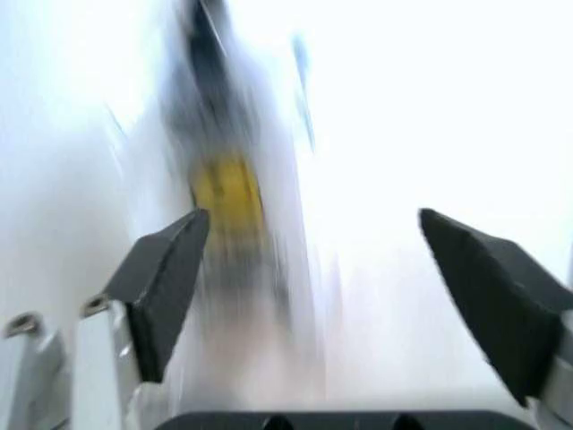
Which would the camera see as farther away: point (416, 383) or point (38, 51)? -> point (416, 383)
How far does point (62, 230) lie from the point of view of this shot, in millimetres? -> 481mm
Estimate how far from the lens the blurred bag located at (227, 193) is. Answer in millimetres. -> 427mm
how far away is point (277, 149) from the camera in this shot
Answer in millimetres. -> 375mm
